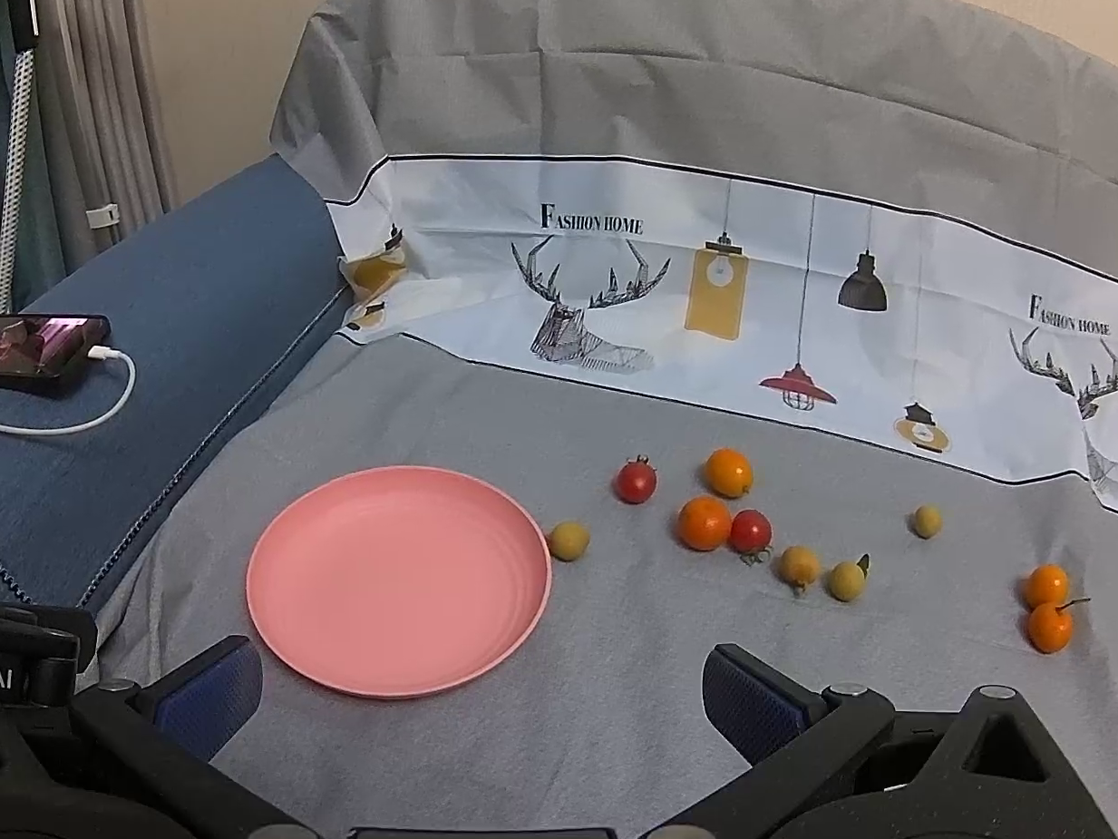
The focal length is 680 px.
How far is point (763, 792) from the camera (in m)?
0.065
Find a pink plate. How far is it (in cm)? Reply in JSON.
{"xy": [391, 580], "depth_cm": 45.4}
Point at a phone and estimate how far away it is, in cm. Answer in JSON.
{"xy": [28, 351], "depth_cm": 38.3}
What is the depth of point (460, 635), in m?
0.419
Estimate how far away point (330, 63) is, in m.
0.667
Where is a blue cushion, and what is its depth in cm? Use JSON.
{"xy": [219, 297], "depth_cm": 53.4}
